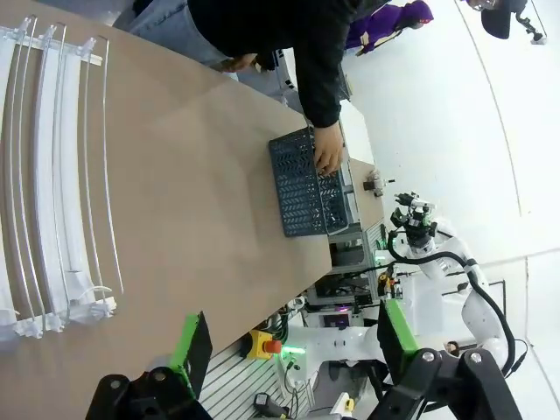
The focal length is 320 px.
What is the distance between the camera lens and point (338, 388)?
3.46 meters

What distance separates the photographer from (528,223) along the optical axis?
3.18 metres

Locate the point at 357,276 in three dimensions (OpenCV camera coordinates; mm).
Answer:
(696, 548, 2775)

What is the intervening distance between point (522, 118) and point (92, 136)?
4383 millimetres

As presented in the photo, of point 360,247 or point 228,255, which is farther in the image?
point 360,247

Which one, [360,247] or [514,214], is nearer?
[360,247]

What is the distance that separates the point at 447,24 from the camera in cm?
327.6

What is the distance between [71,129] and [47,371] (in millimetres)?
309

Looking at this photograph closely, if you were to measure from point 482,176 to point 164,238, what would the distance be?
4.05 meters

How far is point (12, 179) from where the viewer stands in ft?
0.89

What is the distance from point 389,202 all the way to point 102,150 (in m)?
3.70

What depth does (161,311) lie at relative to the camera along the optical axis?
456 millimetres

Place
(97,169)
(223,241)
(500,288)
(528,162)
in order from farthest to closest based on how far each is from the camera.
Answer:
1. (500,288)
2. (528,162)
3. (223,241)
4. (97,169)

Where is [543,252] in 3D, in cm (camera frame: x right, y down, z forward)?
(342.7, 48.4, 309.8)

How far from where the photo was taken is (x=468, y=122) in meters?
3.40

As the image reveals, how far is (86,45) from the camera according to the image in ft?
1.18

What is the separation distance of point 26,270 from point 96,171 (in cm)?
17.2

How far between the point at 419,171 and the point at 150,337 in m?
4.01

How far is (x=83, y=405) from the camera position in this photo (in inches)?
11.78

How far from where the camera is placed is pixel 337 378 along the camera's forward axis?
347.4 cm

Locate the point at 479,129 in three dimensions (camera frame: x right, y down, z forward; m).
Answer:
(2.508, -1.071, 3.349)

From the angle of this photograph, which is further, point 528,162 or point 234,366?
point 528,162

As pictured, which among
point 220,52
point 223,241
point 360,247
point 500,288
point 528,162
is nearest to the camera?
point 223,241
